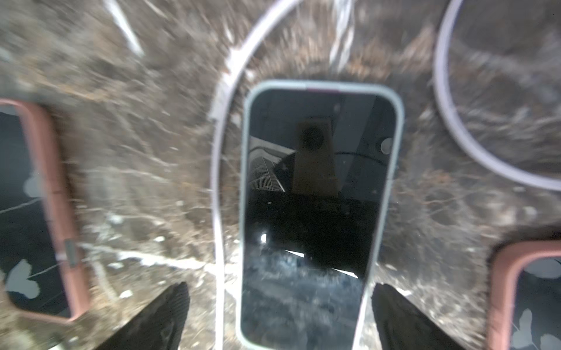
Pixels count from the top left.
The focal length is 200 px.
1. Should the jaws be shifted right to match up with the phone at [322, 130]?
yep
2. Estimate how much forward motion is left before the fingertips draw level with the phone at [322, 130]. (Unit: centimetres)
4.0cm
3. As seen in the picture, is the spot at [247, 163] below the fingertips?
nope
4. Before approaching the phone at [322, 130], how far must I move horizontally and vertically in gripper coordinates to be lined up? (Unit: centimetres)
right 2.3cm, then up 6.3cm
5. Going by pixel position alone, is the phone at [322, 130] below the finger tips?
nope
